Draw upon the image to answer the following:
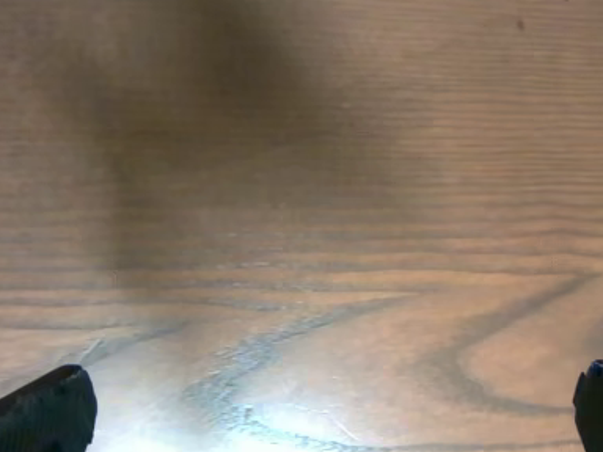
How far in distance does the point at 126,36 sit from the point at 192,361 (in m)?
0.152

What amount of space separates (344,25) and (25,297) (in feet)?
0.642

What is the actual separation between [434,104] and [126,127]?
0.154 meters

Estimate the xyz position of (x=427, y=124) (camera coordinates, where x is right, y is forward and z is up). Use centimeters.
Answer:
(6.7, 26.4, 5.4)

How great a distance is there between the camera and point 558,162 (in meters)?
0.278

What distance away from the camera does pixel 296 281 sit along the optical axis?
246 millimetres

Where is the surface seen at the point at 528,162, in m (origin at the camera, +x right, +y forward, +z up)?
(0.126, 0.274, 0.035)

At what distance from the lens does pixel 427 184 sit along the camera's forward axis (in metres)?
0.262

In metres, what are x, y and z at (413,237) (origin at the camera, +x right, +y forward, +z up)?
(0.058, 0.259, -0.006)

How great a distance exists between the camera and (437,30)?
268 mm

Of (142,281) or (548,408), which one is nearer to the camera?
(142,281)

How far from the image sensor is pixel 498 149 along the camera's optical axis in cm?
27.1

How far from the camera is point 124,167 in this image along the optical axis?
9.27 inches

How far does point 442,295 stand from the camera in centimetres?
26.0

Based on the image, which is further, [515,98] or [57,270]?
[515,98]

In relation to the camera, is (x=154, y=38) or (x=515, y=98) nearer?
(x=154, y=38)

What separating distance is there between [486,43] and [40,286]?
0.254m

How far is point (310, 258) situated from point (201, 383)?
0.247 ft

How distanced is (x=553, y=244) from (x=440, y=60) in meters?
0.119

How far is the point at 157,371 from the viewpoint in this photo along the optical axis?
0.763 ft

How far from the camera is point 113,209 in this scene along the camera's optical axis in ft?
0.766
